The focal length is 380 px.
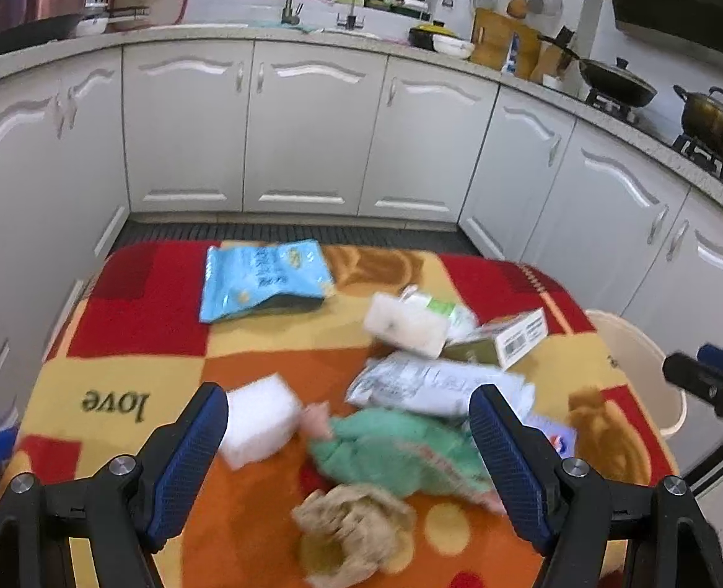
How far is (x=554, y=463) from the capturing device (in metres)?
0.075

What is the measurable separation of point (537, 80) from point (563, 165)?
2.455 feet

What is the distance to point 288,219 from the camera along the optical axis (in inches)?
57.19

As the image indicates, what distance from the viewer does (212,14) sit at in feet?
4.125

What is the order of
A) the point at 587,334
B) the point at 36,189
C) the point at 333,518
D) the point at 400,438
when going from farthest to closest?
1. the point at 36,189
2. the point at 587,334
3. the point at 400,438
4. the point at 333,518

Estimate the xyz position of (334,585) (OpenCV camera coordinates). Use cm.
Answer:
(-1.2, 14.9, 15.3)

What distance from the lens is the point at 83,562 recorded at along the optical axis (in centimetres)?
13.6

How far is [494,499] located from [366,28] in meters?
1.793

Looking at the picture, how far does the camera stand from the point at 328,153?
1.319m

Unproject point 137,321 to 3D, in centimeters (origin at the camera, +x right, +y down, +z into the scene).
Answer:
(-19.9, 2.4, 29.7)

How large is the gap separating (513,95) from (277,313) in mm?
1296

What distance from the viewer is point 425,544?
0.647ft

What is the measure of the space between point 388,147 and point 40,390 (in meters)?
1.343

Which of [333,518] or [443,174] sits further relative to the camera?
[443,174]

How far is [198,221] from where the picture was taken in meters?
1.357

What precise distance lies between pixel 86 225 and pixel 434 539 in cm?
109.8

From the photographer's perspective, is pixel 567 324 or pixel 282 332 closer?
pixel 282 332

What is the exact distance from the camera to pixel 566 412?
0.992 feet

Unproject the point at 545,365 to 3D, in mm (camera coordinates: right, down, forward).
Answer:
(185, 71, 347)

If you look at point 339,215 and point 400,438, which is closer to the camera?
point 400,438

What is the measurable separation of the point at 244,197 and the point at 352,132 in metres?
0.467

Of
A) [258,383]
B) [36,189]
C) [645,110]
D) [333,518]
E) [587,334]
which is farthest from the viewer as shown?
[645,110]

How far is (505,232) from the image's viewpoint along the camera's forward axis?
131.7cm
